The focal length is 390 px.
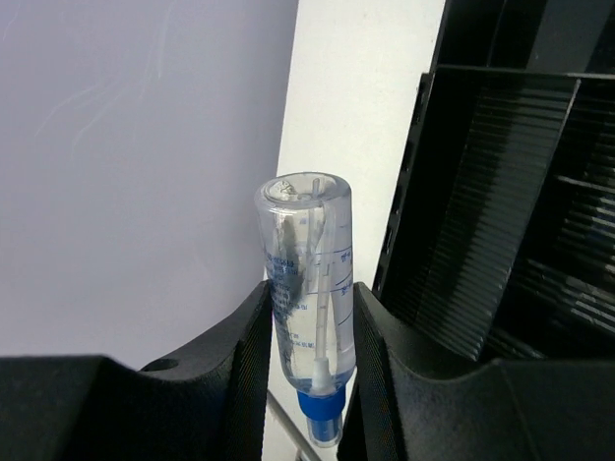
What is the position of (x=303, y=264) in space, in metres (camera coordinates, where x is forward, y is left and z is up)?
(0.126, 0.001, -0.011)

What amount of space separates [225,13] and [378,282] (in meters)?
0.328

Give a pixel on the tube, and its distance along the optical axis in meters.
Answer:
(308, 276), 0.129 meters

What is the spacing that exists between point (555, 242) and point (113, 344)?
0.476 metres

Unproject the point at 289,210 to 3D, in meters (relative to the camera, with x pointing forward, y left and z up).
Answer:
(0.118, 0.005, 0.006)

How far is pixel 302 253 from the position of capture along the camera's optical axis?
12.4 cm

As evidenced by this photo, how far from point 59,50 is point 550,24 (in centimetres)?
37.3

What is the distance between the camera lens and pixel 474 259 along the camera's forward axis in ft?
0.777

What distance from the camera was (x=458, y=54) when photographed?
21.0 centimetres

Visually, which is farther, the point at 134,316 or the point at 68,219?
the point at 134,316

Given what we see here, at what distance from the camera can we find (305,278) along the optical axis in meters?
0.129

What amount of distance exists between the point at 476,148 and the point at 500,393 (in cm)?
21.6

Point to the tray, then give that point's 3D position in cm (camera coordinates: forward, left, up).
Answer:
[507,193], at (21.7, -11.4, 2.1)

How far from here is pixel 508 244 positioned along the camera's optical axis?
21.9cm

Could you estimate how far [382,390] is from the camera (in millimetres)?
89

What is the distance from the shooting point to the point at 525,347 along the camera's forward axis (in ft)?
0.674

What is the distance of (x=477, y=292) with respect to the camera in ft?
0.780

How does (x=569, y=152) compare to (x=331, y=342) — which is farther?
(x=569, y=152)
